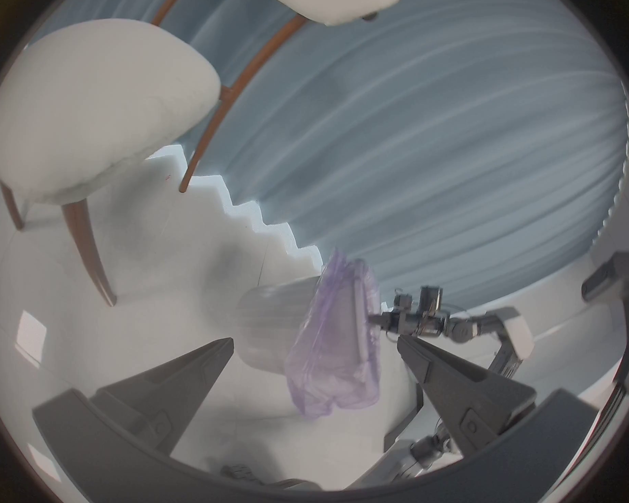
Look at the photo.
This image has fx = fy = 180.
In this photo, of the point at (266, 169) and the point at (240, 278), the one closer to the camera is the point at (266, 169).
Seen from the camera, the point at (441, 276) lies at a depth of 1.00 meters.
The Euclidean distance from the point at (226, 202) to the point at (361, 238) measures 0.63 meters.
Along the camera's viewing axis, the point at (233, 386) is 0.42 meters out.
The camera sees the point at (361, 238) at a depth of 0.85 meters.
